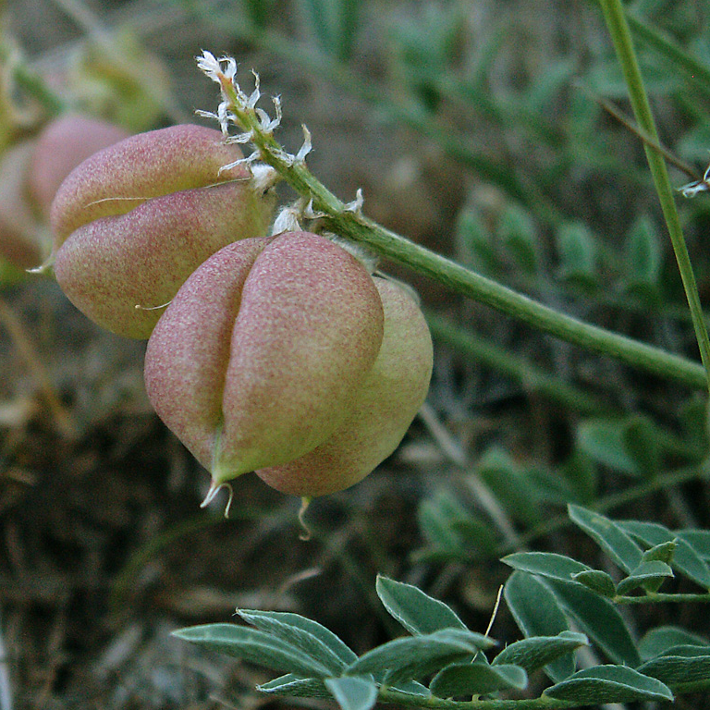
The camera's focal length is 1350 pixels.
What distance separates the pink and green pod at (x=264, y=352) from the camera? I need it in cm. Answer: 10.7 cm.
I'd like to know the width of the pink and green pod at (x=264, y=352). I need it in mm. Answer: 20 mm.
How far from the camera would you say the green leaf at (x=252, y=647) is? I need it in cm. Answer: 10.0 cm.
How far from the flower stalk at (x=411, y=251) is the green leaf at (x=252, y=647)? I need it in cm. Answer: 3.7 cm.
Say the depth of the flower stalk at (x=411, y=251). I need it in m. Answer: 0.117 m.
